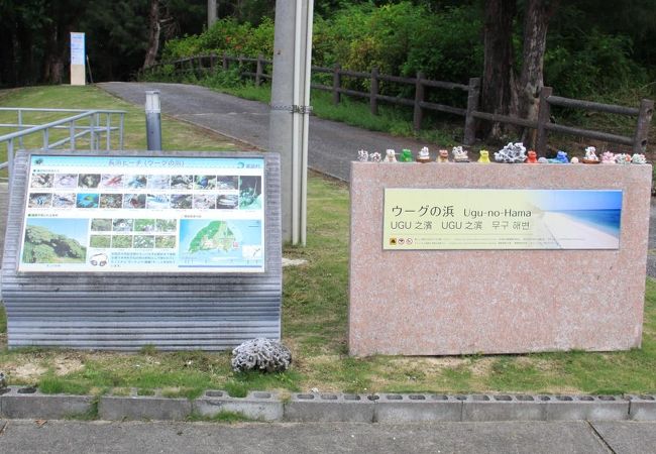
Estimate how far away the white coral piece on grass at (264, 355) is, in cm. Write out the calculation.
Edge pixels: (231, 355), (291, 355)
Real span ≈ 35.4 cm
Apparent span = 291 - 231 = 60 px
Focal length ≈ 810 px
Depth = focal length · real span / apparent span = 810 · 35.4 / 60 = 477.9 cm
